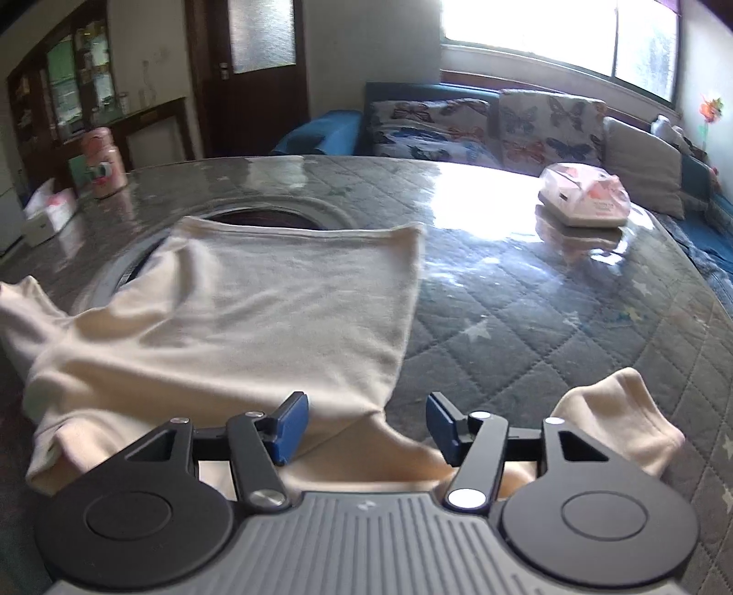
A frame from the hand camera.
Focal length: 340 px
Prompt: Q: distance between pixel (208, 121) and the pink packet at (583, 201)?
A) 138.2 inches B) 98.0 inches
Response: B)

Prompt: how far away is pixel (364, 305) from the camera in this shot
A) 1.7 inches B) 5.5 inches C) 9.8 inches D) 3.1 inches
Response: C)

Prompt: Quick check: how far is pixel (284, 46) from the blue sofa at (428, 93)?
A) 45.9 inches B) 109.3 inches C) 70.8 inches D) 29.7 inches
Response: A)

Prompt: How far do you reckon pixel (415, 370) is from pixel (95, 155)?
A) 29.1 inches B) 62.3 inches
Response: A)

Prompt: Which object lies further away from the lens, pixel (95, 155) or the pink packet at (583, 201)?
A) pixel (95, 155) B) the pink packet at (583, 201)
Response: A)

